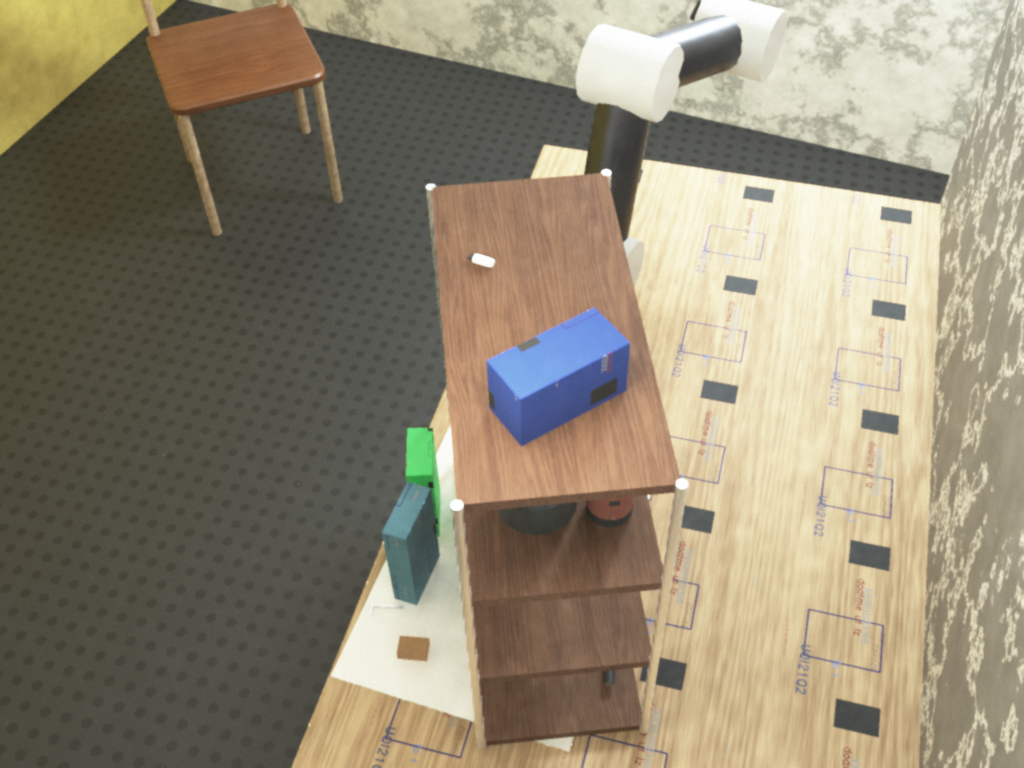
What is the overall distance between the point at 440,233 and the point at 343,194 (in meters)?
2.288

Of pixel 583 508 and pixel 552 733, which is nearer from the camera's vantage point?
pixel 583 508

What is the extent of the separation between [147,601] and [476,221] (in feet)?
5.398

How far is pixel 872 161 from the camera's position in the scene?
3.575 m

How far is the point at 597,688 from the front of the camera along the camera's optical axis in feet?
5.003

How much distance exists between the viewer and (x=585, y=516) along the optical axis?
1.274 m

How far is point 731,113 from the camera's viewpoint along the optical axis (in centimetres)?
368.3

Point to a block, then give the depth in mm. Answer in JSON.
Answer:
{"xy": [413, 648], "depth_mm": 1566}

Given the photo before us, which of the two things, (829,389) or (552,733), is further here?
(829,389)

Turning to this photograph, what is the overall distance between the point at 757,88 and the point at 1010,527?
101.83 inches

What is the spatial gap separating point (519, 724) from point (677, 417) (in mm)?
591

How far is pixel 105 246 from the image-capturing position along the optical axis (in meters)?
3.392

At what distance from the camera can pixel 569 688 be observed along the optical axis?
5.006ft

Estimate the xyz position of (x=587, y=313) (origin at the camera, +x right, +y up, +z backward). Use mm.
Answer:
(75, 70, -1128)

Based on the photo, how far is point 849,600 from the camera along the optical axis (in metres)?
1.622

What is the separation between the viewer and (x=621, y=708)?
1.506m

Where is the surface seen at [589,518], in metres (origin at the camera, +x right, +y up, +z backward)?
(0.087, -0.151, -1.272)

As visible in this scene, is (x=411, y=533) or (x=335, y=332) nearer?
(x=411, y=533)
